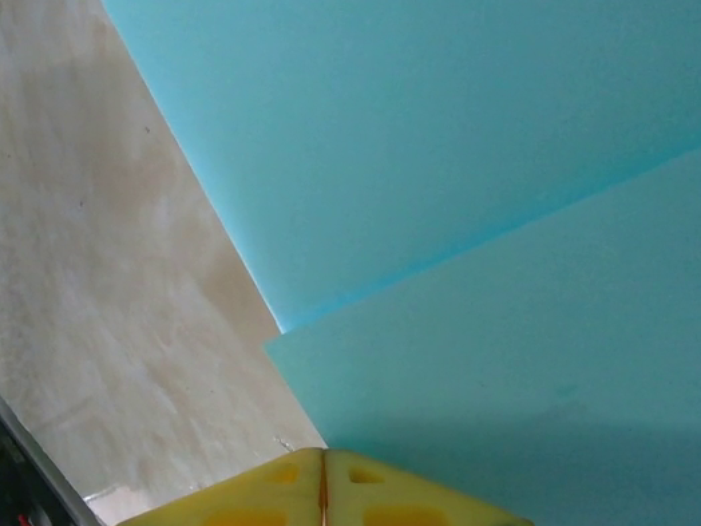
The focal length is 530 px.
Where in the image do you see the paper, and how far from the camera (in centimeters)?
(494,177), 8.5 centimeters

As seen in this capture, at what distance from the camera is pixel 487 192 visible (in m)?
0.09

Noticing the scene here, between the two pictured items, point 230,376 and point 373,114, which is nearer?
point 373,114

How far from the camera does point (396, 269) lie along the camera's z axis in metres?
0.10

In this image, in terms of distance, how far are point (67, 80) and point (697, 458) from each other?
222 mm

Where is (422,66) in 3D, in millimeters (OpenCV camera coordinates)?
(12, -32, 88)

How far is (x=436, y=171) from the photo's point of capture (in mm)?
90

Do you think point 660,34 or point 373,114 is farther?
point 373,114

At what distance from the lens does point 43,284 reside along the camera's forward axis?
26.7cm

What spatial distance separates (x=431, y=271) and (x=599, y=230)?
2.6cm

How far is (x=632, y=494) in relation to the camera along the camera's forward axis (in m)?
0.08

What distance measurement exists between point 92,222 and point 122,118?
0.05m

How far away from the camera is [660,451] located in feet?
0.25

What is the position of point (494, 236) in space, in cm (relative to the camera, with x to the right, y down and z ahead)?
(2.3, -0.4, 8.6)

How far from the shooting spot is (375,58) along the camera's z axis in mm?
92

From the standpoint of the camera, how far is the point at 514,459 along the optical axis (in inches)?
3.38

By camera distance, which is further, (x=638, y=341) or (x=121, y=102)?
(x=121, y=102)

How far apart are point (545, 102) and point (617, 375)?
4.1cm
